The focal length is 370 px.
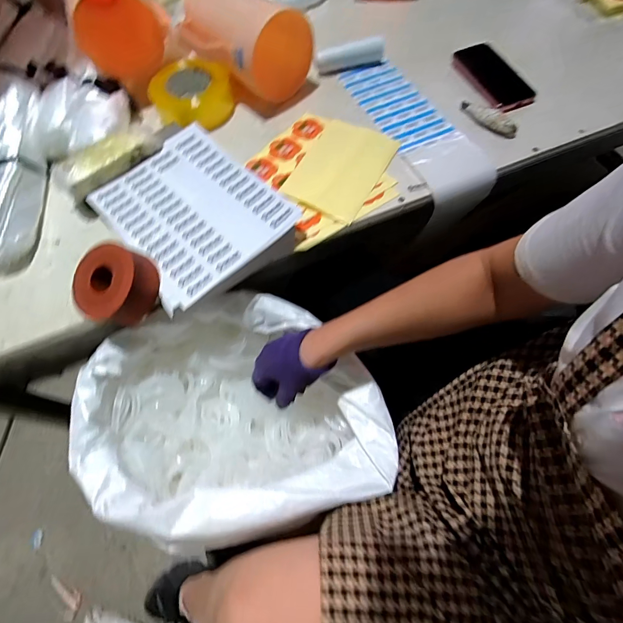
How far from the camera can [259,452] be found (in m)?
0.544

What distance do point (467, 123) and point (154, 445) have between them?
0.702 m

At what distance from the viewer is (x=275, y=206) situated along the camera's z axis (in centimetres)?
51.7

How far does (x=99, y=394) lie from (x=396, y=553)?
405 mm

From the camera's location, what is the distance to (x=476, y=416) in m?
0.445

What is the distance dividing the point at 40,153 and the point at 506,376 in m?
0.758

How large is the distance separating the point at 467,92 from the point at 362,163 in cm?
22.2

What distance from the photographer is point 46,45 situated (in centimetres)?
74.5

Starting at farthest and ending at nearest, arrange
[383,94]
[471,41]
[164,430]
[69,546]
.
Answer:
[69,546]
[471,41]
[383,94]
[164,430]

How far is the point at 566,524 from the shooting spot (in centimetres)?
28.9

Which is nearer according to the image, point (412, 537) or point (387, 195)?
point (412, 537)

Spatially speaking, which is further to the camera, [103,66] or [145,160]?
[103,66]

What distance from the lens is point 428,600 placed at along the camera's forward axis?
0.345 metres

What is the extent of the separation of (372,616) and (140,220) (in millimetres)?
541

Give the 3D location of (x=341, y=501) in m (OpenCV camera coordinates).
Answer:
(0.036, 0.233, 0.449)

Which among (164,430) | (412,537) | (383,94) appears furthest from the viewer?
(383,94)

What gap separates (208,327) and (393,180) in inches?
14.43

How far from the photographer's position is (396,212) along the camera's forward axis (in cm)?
55.9

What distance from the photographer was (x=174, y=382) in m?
0.546

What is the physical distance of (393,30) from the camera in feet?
2.600

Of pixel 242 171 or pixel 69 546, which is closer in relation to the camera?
pixel 242 171

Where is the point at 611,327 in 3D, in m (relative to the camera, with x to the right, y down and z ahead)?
(0.186, 0.010, 0.227)

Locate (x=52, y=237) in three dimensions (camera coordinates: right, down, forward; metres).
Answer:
(-0.401, -0.114, 0.568)
